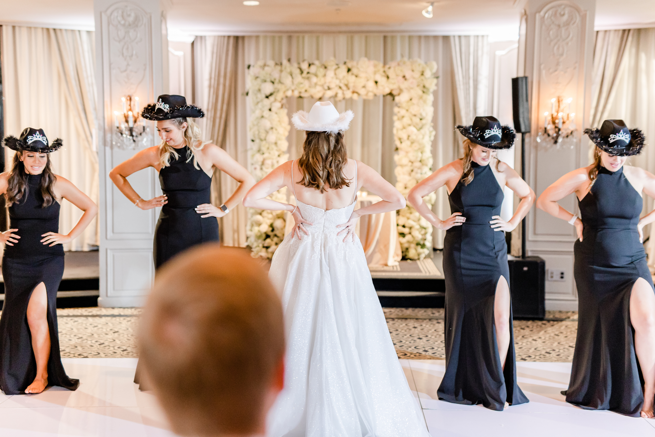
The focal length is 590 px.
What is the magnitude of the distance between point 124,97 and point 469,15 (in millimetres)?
4332

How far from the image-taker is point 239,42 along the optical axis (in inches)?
348

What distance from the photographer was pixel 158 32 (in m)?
6.19

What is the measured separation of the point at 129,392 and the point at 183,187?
4.70 ft

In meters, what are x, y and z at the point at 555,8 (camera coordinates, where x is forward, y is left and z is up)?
(6.04, -2.32, 2.14)

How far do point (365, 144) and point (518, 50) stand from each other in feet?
10.7

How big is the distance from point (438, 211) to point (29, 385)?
6453mm

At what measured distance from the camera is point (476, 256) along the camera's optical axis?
374 cm

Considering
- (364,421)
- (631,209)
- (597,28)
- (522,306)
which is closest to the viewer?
(364,421)

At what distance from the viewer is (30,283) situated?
3.89m

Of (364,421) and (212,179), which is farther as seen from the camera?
(212,179)

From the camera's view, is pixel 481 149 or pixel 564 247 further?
pixel 564 247

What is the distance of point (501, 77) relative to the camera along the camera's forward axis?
8797 mm

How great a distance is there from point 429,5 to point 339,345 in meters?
5.04

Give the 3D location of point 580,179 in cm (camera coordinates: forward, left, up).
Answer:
(371, -158, 25)

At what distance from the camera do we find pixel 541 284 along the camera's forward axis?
5.82m

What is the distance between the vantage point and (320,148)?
10.4 feet

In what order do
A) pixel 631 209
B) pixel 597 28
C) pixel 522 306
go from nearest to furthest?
pixel 631 209 → pixel 522 306 → pixel 597 28

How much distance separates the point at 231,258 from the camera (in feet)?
2.57

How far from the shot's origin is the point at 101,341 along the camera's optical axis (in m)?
5.18

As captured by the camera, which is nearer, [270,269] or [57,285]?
[270,269]

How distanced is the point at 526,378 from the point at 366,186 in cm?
202

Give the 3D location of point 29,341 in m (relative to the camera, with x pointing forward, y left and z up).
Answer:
(3.91, 1.96, -0.81)
